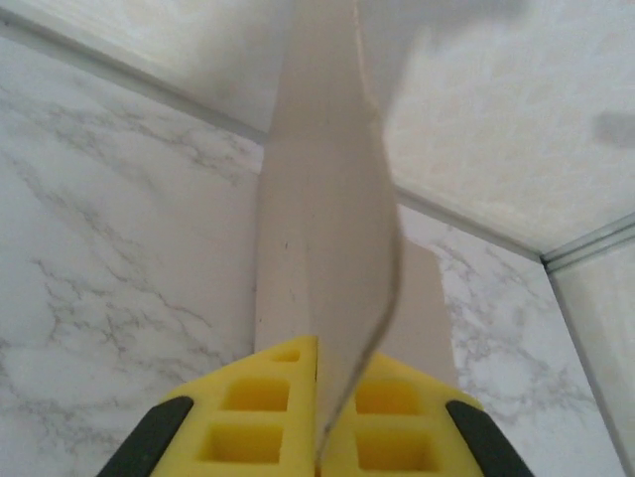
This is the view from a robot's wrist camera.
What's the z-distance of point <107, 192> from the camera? I'd say 29.4 centimetres.
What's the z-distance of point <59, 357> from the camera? I'd say 22.9 centimetres.
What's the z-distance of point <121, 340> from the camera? I'd say 25.2 centimetres.
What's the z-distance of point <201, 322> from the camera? I'd say 28.7 centimetres.
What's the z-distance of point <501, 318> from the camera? I'd say 52.6 centimetres.
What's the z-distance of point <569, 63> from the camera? I'd say 38.5 centimetres.
